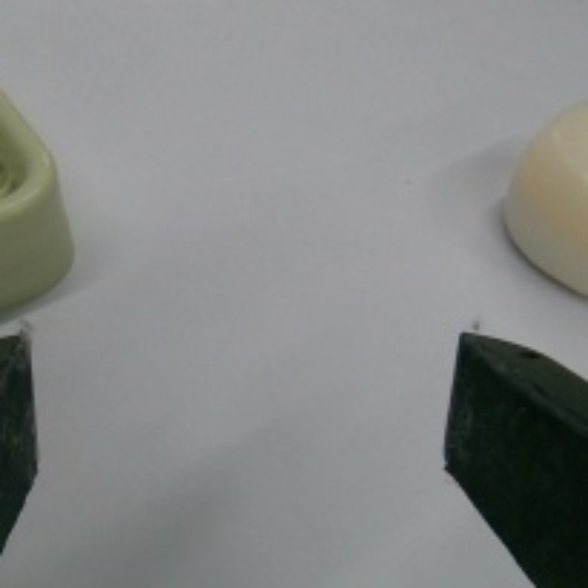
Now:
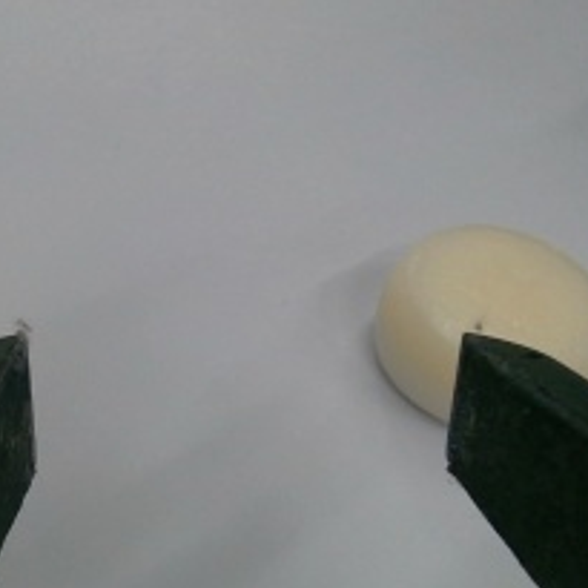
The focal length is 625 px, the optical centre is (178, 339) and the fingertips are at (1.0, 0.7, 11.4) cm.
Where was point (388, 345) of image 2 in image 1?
[523, 220]
